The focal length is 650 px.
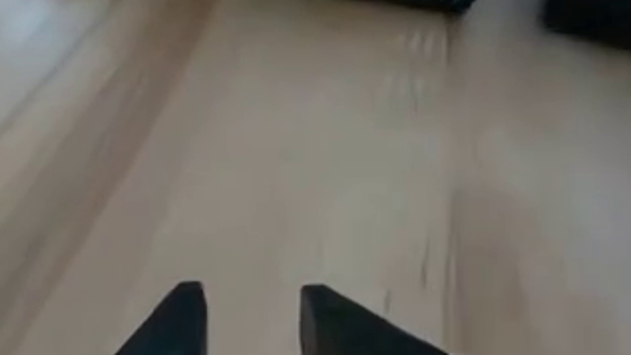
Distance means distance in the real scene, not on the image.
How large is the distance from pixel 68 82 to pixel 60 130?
3.3cm

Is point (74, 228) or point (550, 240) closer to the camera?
point (74, 228)

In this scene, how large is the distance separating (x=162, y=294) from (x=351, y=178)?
0.279 ft

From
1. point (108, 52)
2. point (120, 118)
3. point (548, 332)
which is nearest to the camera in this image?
point (548, 332)

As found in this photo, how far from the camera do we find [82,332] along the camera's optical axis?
0.536 ft

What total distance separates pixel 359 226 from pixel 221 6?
15.8 cm

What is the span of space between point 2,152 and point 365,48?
0.171 m

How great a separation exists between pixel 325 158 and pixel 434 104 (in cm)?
6.6

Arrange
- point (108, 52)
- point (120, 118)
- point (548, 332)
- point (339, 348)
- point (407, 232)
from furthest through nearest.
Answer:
point (108, 52) → point (120, 118) → point (407, 232) → point (548, 332) → point (339, 348)

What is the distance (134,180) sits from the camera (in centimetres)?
21.2

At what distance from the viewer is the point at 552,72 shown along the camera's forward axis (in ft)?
1.049

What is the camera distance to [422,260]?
20.8 cm

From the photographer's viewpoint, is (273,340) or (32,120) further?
(32,120)

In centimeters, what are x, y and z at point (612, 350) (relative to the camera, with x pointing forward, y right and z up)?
(19.4, 8.3, -4.9)

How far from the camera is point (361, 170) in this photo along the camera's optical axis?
0.238 m

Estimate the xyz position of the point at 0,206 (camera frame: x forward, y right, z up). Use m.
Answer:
(0.192, -0.099, -0.009)

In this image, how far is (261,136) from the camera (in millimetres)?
244

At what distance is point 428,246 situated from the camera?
0.214 meters

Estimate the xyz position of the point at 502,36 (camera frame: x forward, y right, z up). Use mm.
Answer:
(340, 91, 69)

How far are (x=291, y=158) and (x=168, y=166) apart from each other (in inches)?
1.77

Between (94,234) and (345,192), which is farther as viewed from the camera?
(345,192)

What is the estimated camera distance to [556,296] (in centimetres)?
20.7

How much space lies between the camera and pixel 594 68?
33.0 cm
